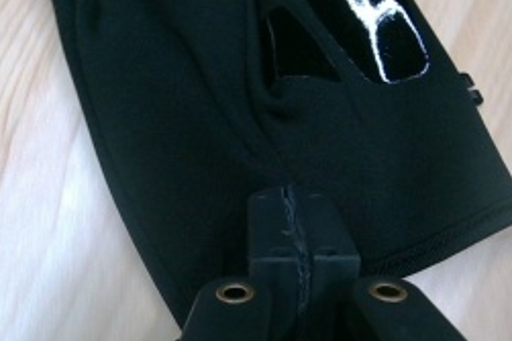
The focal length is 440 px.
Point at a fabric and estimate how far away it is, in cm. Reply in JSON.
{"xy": [256, 88], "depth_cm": 11.4}
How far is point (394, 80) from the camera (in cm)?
11.9
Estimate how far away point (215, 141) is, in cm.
10.7
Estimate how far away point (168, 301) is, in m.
0.105
